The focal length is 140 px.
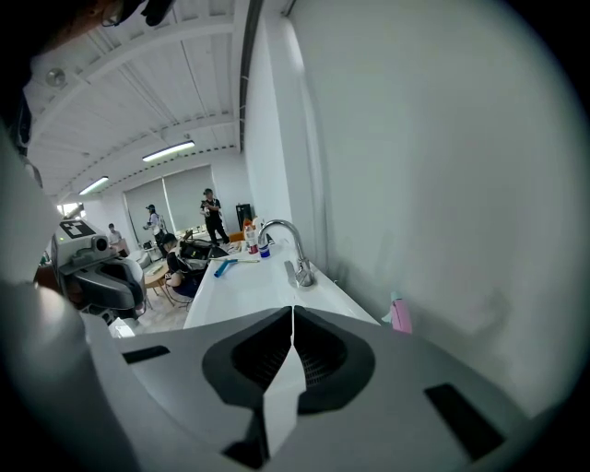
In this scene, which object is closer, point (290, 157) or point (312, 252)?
point (290, 157)

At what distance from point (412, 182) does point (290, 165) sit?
0.527 m

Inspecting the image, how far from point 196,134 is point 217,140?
28.13 inches

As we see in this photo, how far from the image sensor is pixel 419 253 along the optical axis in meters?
0.306

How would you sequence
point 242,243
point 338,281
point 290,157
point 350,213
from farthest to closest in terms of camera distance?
point 242,243, point 338,281, point 290,157, point 350,213

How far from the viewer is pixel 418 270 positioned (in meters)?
0.316

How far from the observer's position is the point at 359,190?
0.477 meters

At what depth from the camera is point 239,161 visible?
3697 mm

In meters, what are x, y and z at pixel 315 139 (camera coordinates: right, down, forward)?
(0.110, -0.501, 0.625)

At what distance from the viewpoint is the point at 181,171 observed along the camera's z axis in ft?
10.698

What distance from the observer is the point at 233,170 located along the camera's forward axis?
12.211 ft

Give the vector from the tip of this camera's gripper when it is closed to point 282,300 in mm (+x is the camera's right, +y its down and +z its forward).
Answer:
(-35, 175, 365)

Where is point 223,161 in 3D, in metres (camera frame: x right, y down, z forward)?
(-2.092, -2.237, 3.573)

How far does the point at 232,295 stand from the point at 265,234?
301 millimetres

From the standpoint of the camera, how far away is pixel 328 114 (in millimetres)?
489

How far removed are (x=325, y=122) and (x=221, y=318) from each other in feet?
2.978

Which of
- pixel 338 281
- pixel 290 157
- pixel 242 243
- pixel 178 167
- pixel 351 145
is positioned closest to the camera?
pixel 351 145

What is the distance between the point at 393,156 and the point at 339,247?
18.46 inches

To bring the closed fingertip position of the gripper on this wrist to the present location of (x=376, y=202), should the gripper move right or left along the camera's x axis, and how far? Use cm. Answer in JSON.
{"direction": "right", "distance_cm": 28.1}

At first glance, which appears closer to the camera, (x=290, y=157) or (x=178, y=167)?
(x=290, y=157)

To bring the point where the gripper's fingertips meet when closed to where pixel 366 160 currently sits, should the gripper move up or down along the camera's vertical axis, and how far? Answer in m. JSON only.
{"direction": "up", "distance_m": 0.311}

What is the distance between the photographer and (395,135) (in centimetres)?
28.4

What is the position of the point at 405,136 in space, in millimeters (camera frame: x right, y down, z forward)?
(289, -263, 259)

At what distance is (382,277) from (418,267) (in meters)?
0.155

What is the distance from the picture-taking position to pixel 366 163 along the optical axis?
0.409m

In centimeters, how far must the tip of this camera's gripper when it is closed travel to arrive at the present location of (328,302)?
35.6
